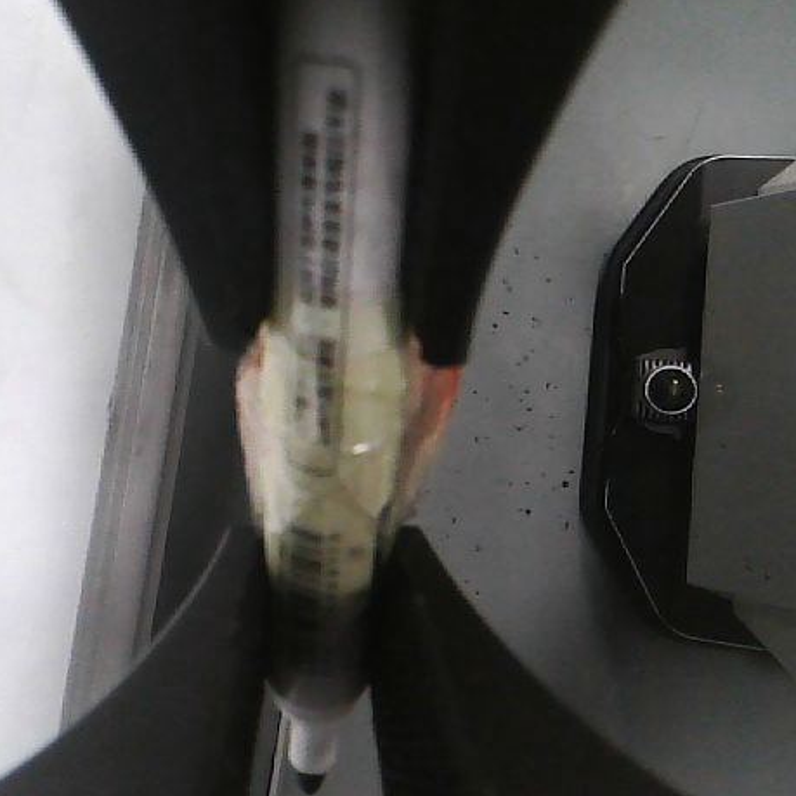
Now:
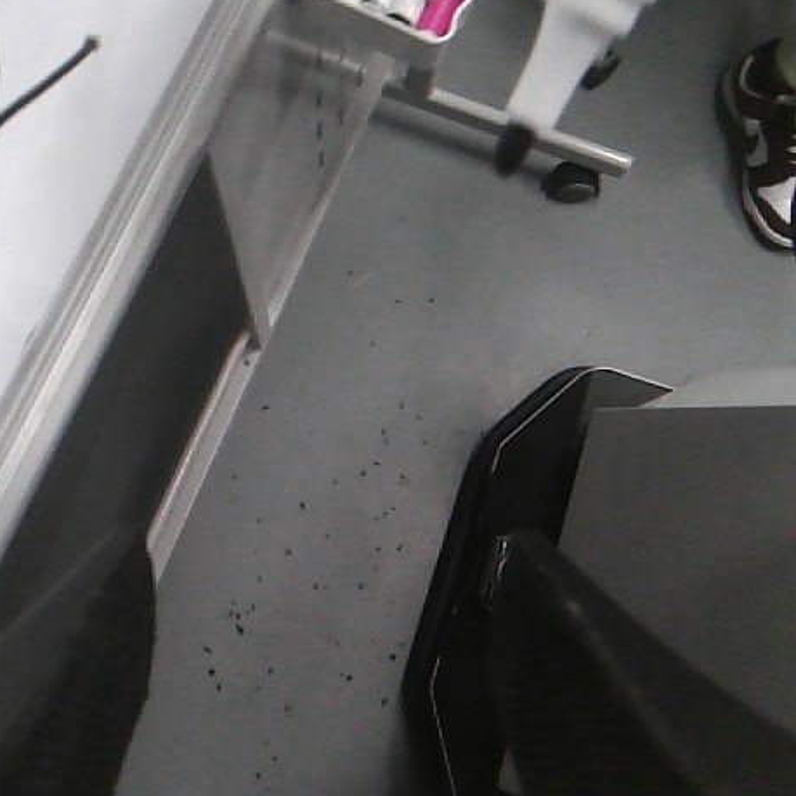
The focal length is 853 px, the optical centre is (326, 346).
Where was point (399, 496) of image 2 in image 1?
[536, 338]
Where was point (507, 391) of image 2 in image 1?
[622, 204]
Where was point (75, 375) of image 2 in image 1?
[164, 415]
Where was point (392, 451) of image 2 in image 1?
[518, 297]
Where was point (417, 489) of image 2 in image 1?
[551, 327]
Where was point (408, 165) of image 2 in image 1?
hidden
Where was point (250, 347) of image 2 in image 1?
hidden
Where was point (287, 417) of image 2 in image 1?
hidden
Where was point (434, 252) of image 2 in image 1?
hidden
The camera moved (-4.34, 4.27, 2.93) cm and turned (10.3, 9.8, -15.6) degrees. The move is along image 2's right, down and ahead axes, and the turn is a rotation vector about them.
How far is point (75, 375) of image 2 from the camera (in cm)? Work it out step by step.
Same point in image 1: (164, 415)
Lens distortion: small
Without the rotation = (164, 415) rotated by (-10.3, -9.8, 15.6) degrees = (-35, 508)
Shift in y = 508 - 375 = 133 px
Pixels from centre = 508 - 346 = 162 px
Depth = (focal length · move down - pixels from centre · move ahead) / shift = (853 · 4.27 - 162 · 2.93) / 133 = (3642.31 - 474.66) / 133 = 3167.65 / 133 = 23.8 cm
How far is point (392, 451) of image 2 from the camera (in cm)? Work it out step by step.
Same point in image 1: (518, 297)
Lens distortion: small
Without the rotation = (518, 297) rotated by (-10.3, -9.8, 15.6) degrees = (357, 482)
Shift in x = 357 - 392 = -35 px
Pixels from centre = 357 - 326 = 31 px
Depth = (focal length · move right - pixels from centre · move ahead) / shift = (853 · (-4.34) - 31 · 2.93) / (-35) = (-3702.02 - 90.83) / (-35) = -3792.85 / (-35) = 108.4 cm
